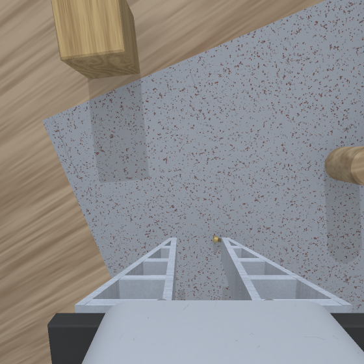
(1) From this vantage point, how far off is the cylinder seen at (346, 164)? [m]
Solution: 0.129 meters.
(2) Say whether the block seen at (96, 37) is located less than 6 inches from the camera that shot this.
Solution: Yes.
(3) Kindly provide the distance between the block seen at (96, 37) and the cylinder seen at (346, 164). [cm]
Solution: 15.7 centimeters.
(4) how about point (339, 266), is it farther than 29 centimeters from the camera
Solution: No.
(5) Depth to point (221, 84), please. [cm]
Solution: 14.8 centimeters.
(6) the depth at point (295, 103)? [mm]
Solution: 148 millimeters.
